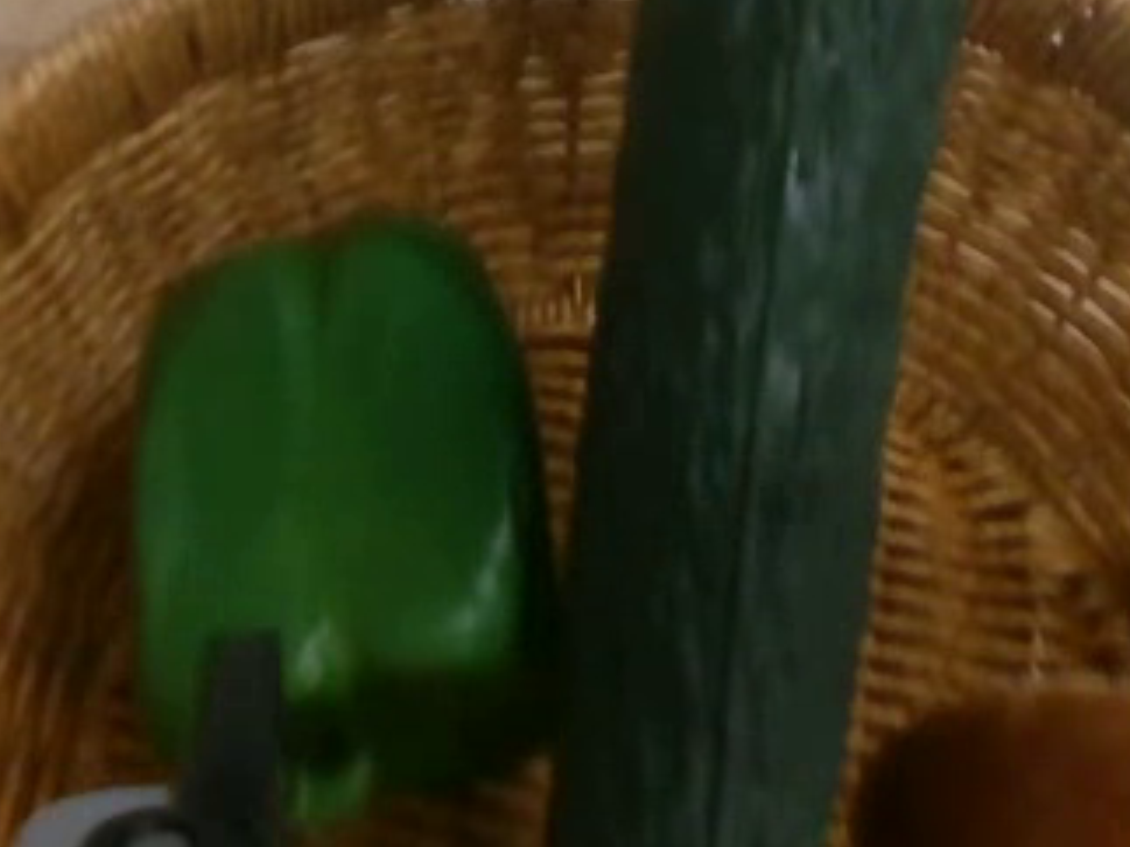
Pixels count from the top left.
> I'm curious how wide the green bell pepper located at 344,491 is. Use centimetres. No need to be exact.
6
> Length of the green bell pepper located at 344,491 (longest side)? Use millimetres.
85
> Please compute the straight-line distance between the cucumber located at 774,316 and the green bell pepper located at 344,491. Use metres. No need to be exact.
0.07
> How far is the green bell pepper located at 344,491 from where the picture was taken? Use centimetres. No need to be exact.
29
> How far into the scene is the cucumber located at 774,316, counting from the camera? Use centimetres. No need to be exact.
25
